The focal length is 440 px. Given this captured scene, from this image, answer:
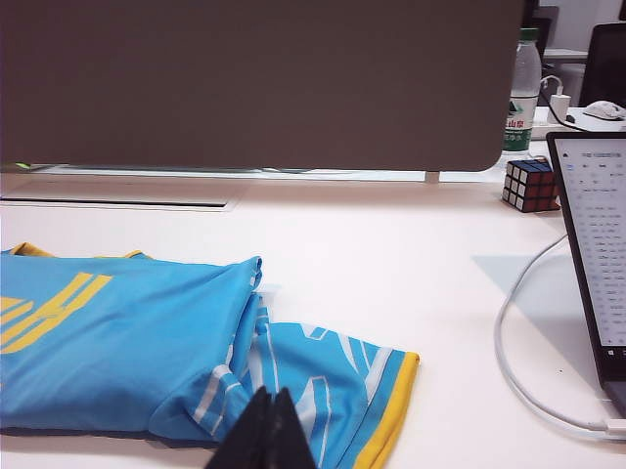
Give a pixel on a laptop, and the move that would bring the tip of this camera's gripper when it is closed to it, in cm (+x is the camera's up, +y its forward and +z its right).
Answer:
(597,244), offset (2.9, 22.7, 21.0)

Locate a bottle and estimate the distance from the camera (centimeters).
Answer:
(524, 88), 75.0 centimeters

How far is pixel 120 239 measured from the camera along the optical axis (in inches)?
21.96

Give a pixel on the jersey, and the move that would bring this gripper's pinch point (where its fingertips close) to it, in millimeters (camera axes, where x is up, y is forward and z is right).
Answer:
(117,332), offset (-38, 242, -143)

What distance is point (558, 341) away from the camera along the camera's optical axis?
36.4cm

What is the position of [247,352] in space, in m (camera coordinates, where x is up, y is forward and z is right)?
(-0.087, 0.326, -0.052)

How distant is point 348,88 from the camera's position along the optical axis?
2.173ft

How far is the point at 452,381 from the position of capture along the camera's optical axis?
328 millimetres

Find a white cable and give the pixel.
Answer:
(506,364)

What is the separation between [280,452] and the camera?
0.078m

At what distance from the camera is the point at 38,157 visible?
0.789 metres

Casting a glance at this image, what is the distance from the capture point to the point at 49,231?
583 mm

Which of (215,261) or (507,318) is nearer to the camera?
(507,318)

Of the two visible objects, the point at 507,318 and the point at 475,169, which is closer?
the point at 507,318

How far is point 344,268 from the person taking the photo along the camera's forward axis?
0.481 meters

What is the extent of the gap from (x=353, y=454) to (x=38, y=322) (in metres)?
0.293

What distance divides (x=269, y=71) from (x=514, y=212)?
406mm

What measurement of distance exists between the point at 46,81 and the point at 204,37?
0.922ft

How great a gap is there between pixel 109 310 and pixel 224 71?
0.428m

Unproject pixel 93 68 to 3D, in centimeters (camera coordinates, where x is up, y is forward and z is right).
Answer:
(25.6, 69.6, -35.0)

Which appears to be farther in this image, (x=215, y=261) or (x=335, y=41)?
(x=335, y=41)
